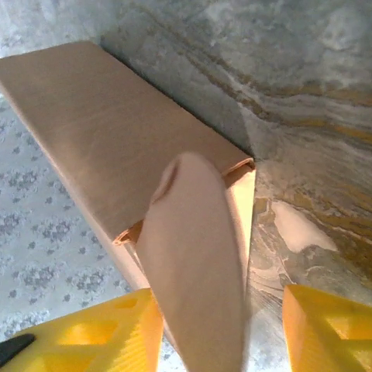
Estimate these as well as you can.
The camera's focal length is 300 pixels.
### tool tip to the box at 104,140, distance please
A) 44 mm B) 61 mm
B

